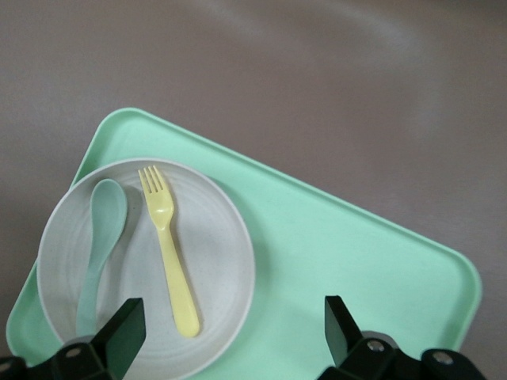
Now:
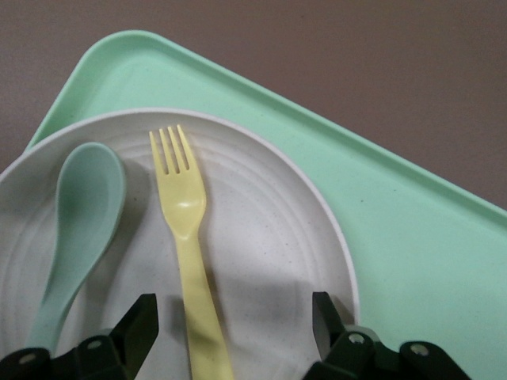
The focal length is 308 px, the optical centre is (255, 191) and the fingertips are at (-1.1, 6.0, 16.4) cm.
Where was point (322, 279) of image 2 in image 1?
[240, 248]
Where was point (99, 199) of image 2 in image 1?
[113, 211]
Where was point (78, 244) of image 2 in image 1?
[104, 235]
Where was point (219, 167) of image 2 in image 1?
[180, 186]
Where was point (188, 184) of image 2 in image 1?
[163, 198]
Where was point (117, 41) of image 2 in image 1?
[118, 115]
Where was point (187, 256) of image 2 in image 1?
[164, 239]
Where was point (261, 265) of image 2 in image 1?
[207, 240]
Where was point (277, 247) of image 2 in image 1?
[216, 231]
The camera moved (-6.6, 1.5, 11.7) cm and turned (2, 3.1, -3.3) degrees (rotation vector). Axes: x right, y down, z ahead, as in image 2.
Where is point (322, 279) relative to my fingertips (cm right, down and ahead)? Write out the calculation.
Same point in image 1: (240, 248)
Lens distortion: small
Corrected for the turn = (240, 248) rotated by (-2, -3.1, 3.3) degrees = (219, 258)
Disparity in x = 219 - 322 = -103 px
Pixels from centre = 219 - 255 = -36 px
Depth = (focal length × move right - pixels from centre × move ahead) / disparity = (308 × (-6.6) - (-36) × 11.7) / (-103) = (-2032.8 - (-421.2)) / (-103) = -1611.6 / (-103) = 15.6 cm
Right of the camera = (x - centre x) × depth / focal length = (322 - 255) × 15.6 / 308 = 3.4 cm
Down from the camera = (y - centre y) × depth / focal length = (279 - 191) × 15.6 / 308 = 4.5 cm
Offset = (right, down, depth) - fingertips = (3.4, 4.5, 15.6) - (-1.1, 6.0, 16.4) = (4.5, -1.5, -0.8) cm
Between the fingers? maybe
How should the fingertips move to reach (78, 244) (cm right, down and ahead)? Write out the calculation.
Same point in image 1: (104, 235)
Lens distortion: small
Corrected for the turn = (104, 235) rotated by (-2, -3.1, 3.3) degrees = (79, 238)
Disparity in y = 238 - 244 = -6 px, too small to triangulate
Depth by eye ≈ 15.0 cm
Right of the camera = (x - centre x) × depth / focal length = (78 - 255) × 15.0 / 308 = -8.6 cm
Down from the camera = (y - centre y) × depth / focal length = (244 - 191) × 15.0 / 308 = 2.6 cm
Offset = (right, down, depth) - fingertips = (-8.6, 2.6, 15.0) - (-1.1, 6.0, 16.4) = (-7.5, -3.4, -1.4) cm
Between the fingers? no
